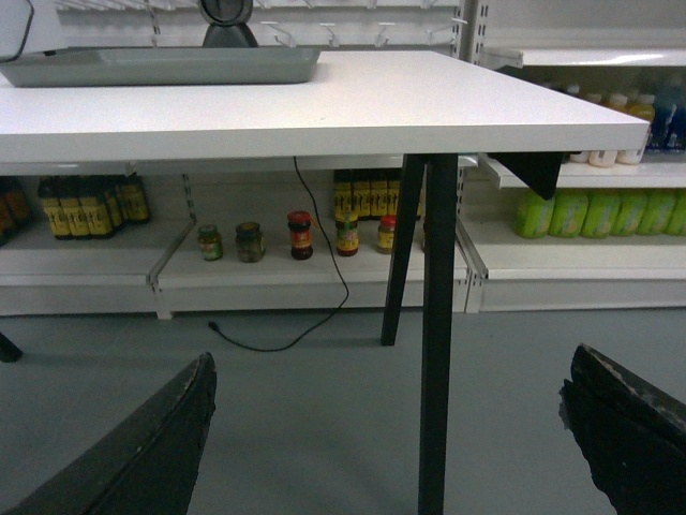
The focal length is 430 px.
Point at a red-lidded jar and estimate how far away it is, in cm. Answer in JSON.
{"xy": [298, 219], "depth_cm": 123.0}
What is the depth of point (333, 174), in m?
1.474
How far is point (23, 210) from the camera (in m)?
1.460
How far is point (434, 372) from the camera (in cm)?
64.2
